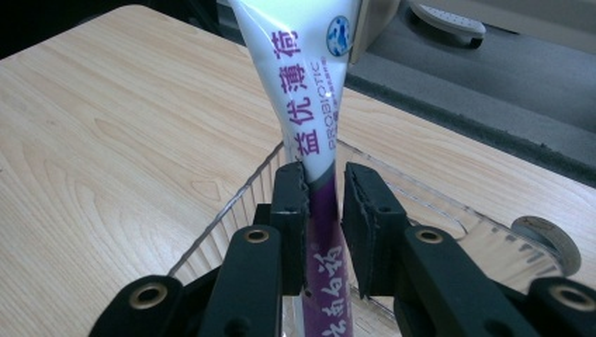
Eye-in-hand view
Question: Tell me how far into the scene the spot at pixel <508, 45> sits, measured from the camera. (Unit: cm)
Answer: Approximately 162.0 centimeters.

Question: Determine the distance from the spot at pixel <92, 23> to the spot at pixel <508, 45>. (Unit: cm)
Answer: Approximately 191.5 centimeters.

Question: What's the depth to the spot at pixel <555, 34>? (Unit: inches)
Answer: 38.5 inches from the camera.

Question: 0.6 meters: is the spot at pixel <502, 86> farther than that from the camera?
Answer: Yes.

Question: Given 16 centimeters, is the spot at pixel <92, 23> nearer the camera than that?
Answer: No.

